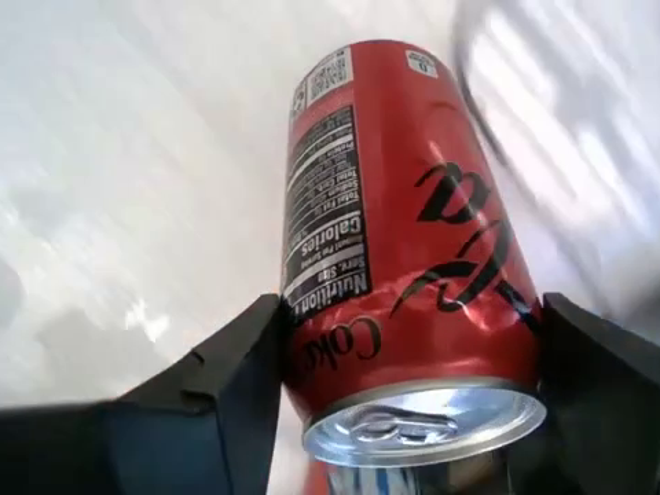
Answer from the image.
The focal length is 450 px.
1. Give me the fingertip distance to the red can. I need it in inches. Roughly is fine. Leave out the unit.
1
